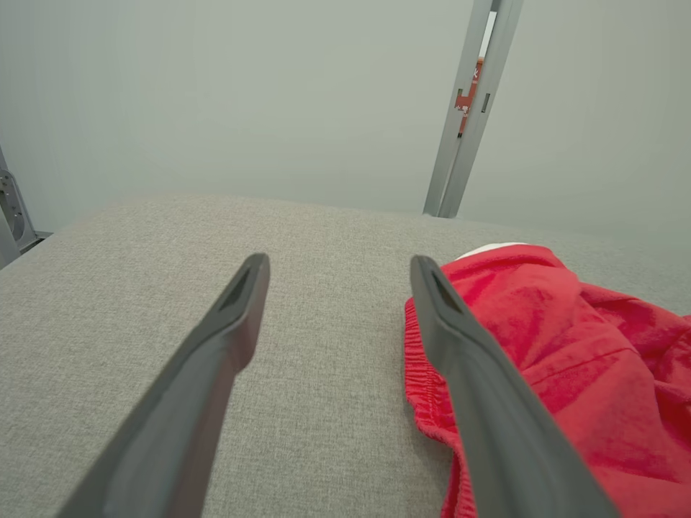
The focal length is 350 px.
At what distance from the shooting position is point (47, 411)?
0.638 feet

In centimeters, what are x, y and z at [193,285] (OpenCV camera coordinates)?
(-13.0, 2.2, 29.6)

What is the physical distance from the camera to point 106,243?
0.346m

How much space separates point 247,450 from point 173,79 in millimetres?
708

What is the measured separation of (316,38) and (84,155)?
1.883 feet

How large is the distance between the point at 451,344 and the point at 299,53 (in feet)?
2.243

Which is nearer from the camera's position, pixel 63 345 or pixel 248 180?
pixel 63 345

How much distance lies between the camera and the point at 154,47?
62.2 centimetres

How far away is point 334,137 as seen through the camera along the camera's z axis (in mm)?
708

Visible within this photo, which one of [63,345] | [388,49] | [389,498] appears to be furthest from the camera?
[388,49]

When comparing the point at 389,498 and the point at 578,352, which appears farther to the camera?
the point at 578,352

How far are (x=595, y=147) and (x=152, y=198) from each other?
0.808m

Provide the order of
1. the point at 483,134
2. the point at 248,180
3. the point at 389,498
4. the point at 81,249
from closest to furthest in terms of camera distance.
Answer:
the point at 389,498 < the point at 81,249 < the point at 483,134 < the point at 248,180

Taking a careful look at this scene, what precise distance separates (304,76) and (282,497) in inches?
26.15

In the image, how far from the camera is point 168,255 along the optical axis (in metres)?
0.329

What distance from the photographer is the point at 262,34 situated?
2.001ft

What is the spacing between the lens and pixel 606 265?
1.327 ft

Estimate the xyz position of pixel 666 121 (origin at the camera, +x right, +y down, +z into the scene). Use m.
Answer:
(0.616, -0.263, 0.671)

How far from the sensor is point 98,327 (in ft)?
0.815

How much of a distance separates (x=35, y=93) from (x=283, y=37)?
21.39 inches

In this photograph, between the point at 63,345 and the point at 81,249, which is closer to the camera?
the point at 63,345

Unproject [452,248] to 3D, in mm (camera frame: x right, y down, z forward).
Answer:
(117, -12, 392)

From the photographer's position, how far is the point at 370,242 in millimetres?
386
